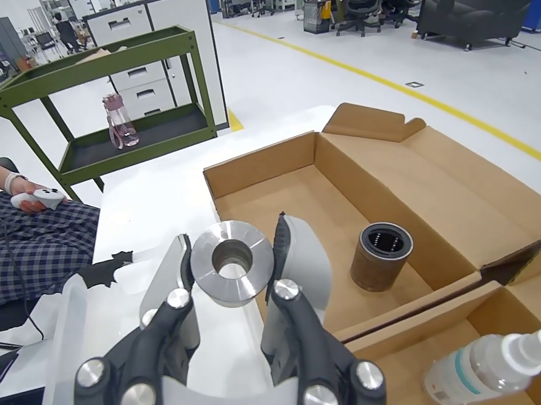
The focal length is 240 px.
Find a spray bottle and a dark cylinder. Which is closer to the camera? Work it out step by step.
Spray bottle: at (474, 371), depth ≈ 15.1 cm
Dark cylinder: at (381, 240), depth ≈ 26.8 cm
Comparison: 15.1 < 26.8
Answer: spray bottle
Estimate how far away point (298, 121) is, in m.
0.582
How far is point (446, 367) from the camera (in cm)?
18.3
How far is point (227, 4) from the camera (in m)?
4.716
